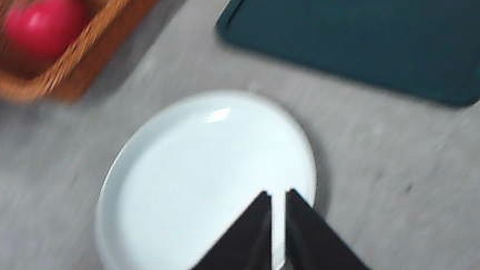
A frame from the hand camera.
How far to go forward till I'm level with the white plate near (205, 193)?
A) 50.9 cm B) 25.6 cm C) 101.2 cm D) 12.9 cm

B

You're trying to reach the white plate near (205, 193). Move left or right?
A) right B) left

B

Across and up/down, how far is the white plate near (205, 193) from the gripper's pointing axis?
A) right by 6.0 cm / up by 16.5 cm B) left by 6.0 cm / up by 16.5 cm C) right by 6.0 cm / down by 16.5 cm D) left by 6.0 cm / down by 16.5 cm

D

